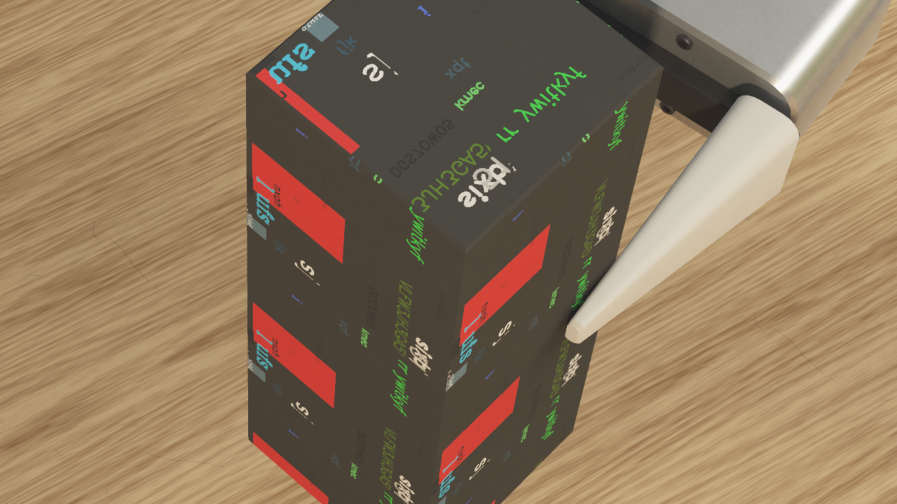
Estimate the extra distance from the camera to point (245, 437) compared with the box located at (432, 239). Report lengths in centimetres. No need to be exact. Just the number. -> 46
Estimate the extra distance from the camera to point (242, 198) compared with point (530, 268). Report lengths in centimetres. No need to be exact. Just the number. -> 50
Estimate the extra distance from the camera to point (737, 232) compared with point (720, 172). Report lengths in centimetres. No need to be exact. Just the number. -> 42
